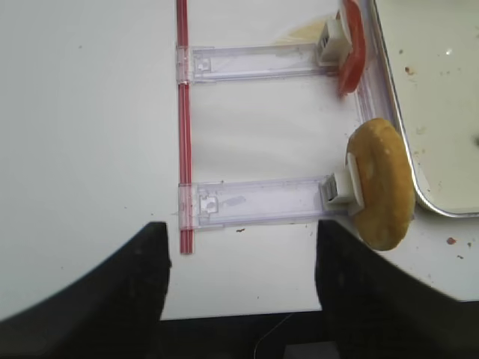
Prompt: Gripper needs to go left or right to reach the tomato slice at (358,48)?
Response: right

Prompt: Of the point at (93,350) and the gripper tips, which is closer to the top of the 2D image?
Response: the gripper tips

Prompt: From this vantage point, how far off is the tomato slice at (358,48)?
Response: 29.7 centimetres

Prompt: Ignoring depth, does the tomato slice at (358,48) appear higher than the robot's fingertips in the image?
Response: yes

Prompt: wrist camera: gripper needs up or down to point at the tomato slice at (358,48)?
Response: up

